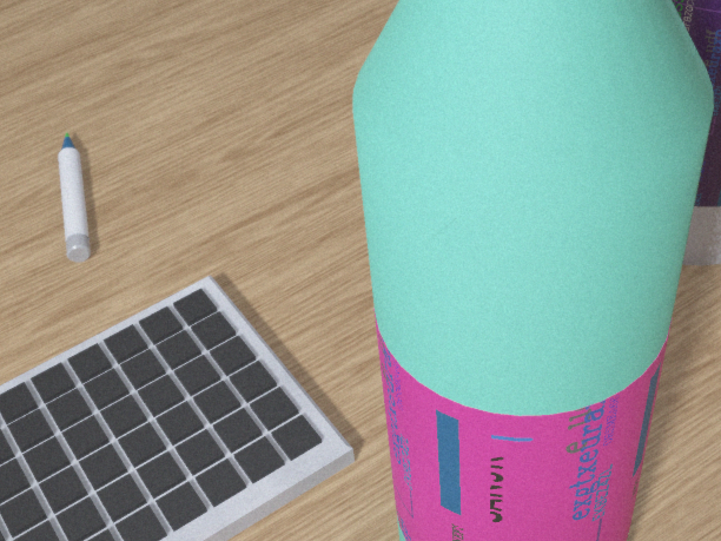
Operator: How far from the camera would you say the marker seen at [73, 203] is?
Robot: 23.0 inches
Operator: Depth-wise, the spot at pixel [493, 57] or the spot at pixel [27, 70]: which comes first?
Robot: the spot at pixel [493, 57]
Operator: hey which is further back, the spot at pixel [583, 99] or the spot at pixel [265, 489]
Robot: the spot at pixel [265, 489]
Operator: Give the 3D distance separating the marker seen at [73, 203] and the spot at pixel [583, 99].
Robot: 16.1 inches
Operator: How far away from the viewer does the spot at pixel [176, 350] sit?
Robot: 19.7 inches
